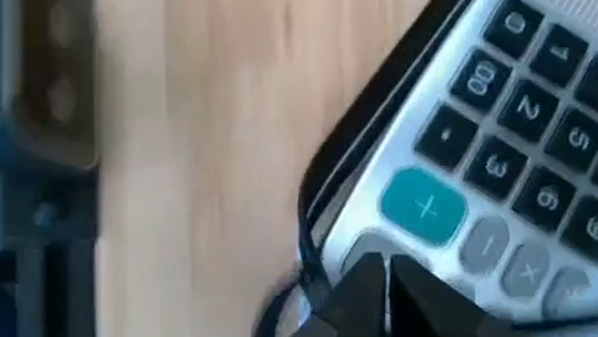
Given point [378, 33] and the teal key near [424, 207], the farther one from the lens is point [378, 33].
The grey calculator near [567, 121] has a depth from the camera of 13.4 centimeters.
The grey calculator near [567, 121] lies at a distance from the teal key near [424, 207] of about 5.0 centimeters.
The photo places point [595, 150] at a depth of 13.2 centimeters.
